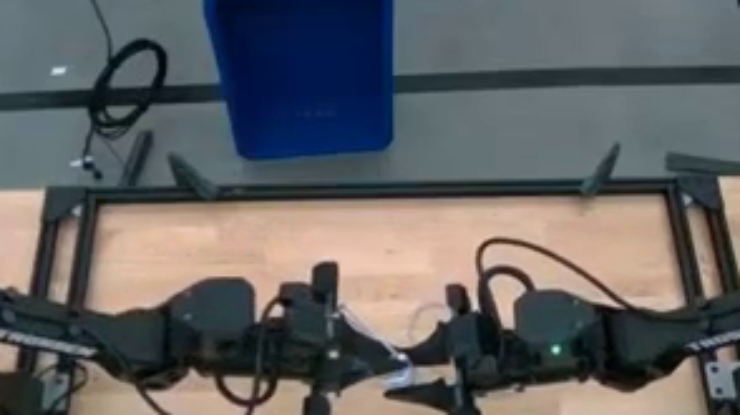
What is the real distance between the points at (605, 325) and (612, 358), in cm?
3.7
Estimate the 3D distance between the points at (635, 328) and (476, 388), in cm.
17.0
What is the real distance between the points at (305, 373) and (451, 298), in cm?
18.0
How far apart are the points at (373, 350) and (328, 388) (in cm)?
6.0
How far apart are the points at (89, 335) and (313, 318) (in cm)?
20.9
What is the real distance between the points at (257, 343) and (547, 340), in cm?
28.0
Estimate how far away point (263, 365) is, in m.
0.796
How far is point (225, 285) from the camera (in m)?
0.735
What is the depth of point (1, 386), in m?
0.877
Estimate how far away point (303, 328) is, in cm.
74.4
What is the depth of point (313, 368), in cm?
80.0
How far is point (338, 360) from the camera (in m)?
0.800
